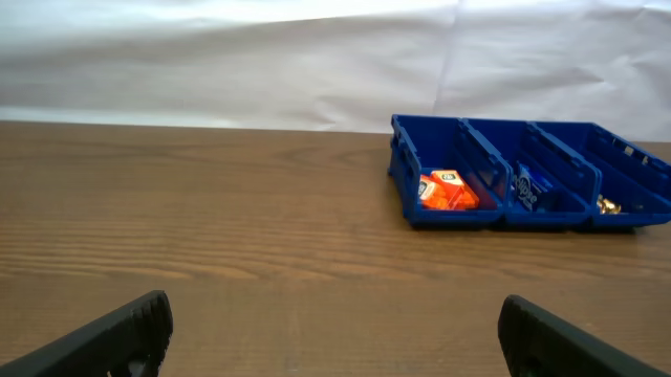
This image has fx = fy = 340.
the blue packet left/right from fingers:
226 mm to the right
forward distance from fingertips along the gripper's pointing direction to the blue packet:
303 mm
